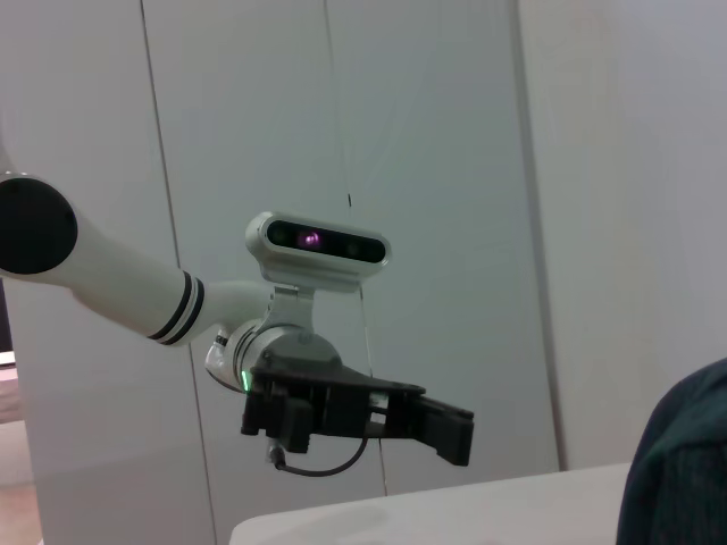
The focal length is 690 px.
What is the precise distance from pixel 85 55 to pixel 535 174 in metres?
0.87

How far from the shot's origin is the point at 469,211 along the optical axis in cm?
133.6

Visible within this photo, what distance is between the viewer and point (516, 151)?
1.32m

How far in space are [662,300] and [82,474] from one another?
44.63 inches

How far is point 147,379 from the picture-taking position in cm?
137.4

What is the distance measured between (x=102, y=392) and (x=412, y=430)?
42.06 inches

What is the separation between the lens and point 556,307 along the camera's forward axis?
131.9cm

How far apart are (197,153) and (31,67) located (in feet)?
1.12

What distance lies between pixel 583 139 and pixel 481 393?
550 millimetres

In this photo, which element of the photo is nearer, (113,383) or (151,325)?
(151,325)

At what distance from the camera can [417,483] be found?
1.41 meters

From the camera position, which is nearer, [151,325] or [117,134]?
[151,325]

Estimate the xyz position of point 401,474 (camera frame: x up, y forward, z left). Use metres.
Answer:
(-0.407, 1.406, -0.062)

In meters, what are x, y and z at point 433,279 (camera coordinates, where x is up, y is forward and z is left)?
(-0.010, 1.350, -0.123)

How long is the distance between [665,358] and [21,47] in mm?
1229

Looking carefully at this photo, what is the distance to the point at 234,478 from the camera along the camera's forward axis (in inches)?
55.00

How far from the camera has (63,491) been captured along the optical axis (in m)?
1.39

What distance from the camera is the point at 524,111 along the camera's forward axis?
1314 millimetres

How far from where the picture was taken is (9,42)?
1289mm

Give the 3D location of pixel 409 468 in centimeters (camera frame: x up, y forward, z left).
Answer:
(-39.5, 140.5, -7.8)

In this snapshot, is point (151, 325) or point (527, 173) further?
point (527, 173)
